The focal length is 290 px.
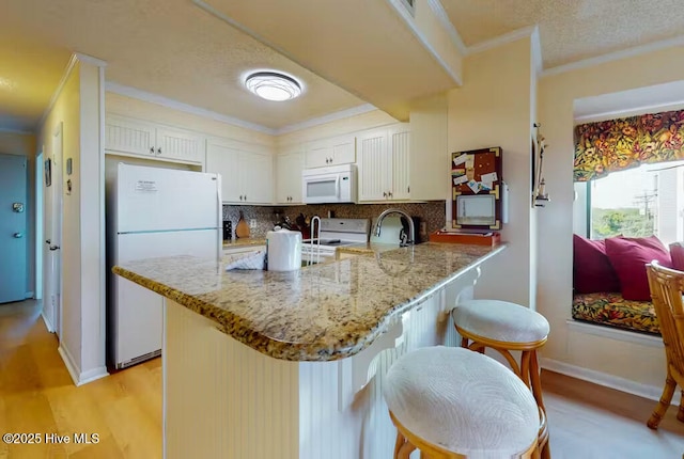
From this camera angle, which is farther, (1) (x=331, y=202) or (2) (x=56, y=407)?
(1) (x=331, y=202)

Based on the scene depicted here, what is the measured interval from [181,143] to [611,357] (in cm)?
414

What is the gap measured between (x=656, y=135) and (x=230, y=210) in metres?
4.27

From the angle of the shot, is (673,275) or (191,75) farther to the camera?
(191,75)

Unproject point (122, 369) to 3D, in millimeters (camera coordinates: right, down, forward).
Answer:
(-1700, 1088, 2254)

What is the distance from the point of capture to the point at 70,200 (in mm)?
2311

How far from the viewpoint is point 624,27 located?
1.75 metres

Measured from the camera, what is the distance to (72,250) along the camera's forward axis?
7.42 feet

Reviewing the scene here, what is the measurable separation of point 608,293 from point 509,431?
2.52m

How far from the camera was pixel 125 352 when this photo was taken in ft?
7.40

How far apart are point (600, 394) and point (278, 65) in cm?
326

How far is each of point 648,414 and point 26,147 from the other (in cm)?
683

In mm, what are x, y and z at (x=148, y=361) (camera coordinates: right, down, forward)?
(-1612, 1097, 2420)

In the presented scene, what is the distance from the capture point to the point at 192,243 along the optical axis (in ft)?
8.61

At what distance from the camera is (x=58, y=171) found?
2.71 m

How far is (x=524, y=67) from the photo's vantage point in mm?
1808

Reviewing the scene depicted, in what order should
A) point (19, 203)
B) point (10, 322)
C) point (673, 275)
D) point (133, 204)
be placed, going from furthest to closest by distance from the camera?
point (19, 203) > point (10, 322) > point (133, 204) > point (673, 275)

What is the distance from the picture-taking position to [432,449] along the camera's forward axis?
0.65m

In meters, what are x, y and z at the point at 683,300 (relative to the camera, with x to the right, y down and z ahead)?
(1.77, 0.37, 1.51)

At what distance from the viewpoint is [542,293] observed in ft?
7.59

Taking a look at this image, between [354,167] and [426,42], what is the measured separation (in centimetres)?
169

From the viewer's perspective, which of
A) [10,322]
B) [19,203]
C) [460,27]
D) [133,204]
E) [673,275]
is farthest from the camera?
[19,203]

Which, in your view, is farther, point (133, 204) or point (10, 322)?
point (10, 322)
